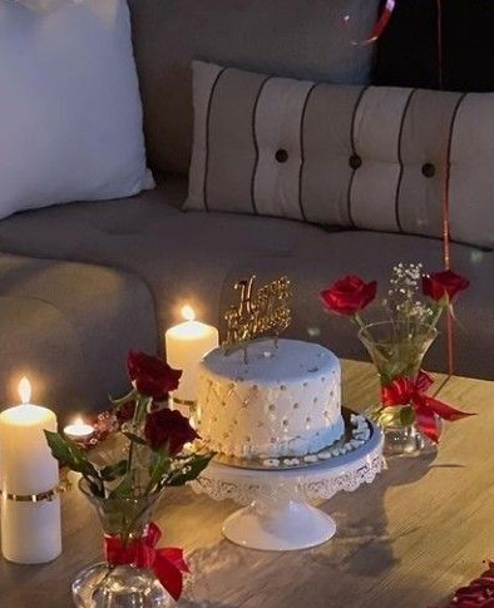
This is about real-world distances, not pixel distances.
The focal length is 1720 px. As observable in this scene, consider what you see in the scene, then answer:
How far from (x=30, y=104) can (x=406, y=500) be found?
4.32 ft

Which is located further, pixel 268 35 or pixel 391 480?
pixel 268 35

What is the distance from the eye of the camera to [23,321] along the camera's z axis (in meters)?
2.58

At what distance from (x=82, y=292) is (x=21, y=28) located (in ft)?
2.07

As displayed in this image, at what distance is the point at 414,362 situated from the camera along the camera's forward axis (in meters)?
2.23

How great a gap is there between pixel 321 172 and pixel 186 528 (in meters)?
1.22

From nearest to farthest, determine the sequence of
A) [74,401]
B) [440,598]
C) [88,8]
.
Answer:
[440,598] < [74,401] < [88,8]

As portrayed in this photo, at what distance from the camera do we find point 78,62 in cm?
317

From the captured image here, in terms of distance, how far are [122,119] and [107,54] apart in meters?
0.12

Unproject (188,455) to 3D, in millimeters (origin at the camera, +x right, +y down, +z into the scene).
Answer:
(-65, 168, 1907)

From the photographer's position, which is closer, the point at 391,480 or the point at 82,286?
the point at 391,480

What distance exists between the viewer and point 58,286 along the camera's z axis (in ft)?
8.97

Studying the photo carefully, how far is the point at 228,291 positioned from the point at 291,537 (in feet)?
3.18

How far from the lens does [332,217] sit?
3095mm

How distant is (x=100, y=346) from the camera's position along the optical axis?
2.69 m

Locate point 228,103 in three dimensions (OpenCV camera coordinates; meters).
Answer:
(-0.03, -0.37, 3.17)

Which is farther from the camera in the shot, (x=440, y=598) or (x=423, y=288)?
(x=423, y=288)

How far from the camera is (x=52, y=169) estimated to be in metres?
3.14

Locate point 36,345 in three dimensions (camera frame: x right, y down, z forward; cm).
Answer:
(-31, 6, 255)

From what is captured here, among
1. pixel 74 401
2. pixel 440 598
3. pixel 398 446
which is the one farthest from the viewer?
pixel 74 401

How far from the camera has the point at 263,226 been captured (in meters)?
3.09

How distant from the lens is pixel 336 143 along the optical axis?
306cm

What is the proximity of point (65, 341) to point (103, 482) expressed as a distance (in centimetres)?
87
